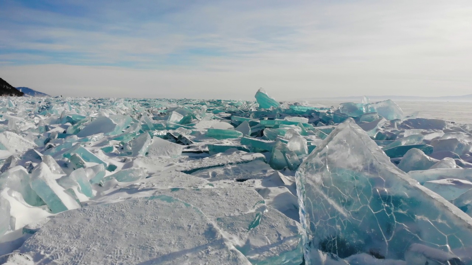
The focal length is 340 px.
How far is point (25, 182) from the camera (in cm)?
408.3
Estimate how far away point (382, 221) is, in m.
2.96
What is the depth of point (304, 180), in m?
3.44
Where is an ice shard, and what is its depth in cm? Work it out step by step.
Pixel: (51, 190)
Edges: (33, 169), (67, 209)
Span in pixels = sqrt((67 - 33)^2 + (209 - 169)^2) = 52 px
Actual span: about 59.6 cm
Depth = focal length * actual span / span in pixels = 340 * 59.6 / 52 = 389.7 cm
